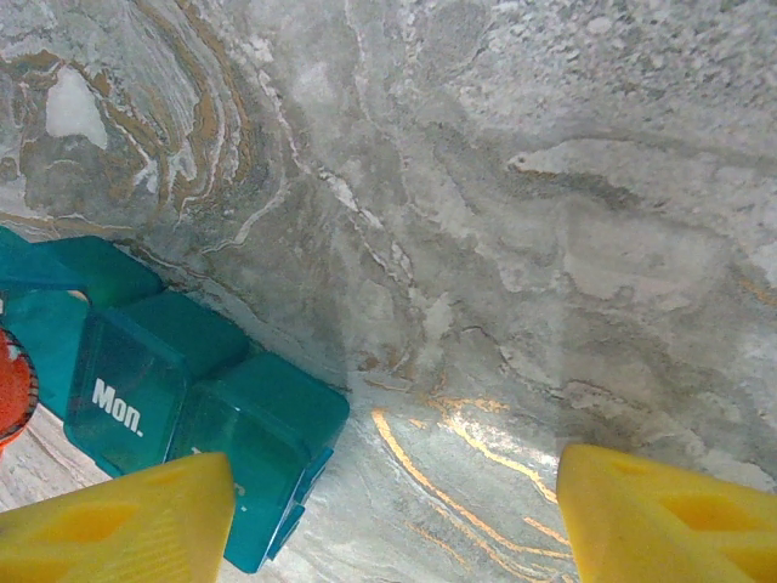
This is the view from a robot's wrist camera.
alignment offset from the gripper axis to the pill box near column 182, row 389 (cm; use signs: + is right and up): -4.2, 1.4
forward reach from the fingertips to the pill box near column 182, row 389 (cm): 0.8
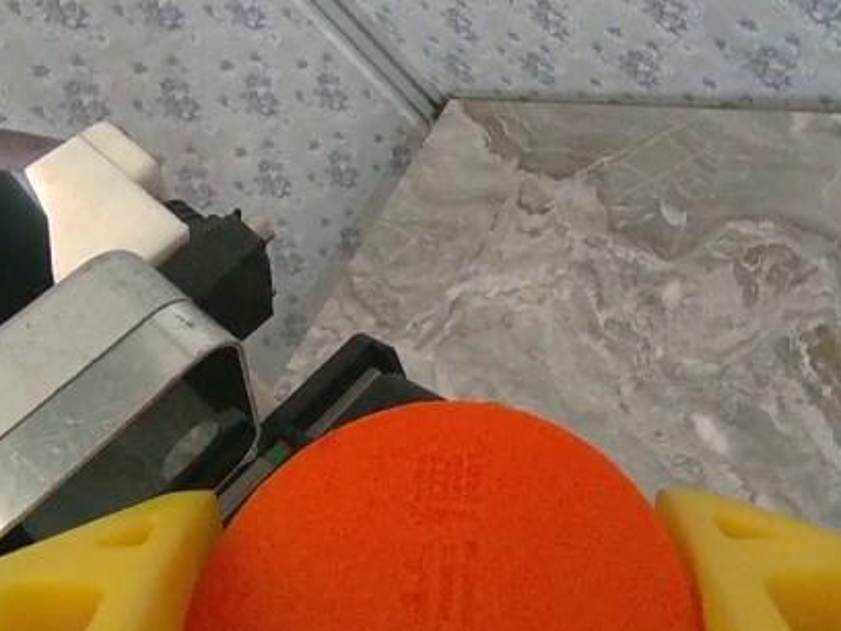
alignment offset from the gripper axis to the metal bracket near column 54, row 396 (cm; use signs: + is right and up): -4.5, 1.3
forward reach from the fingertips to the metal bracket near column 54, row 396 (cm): 0.9
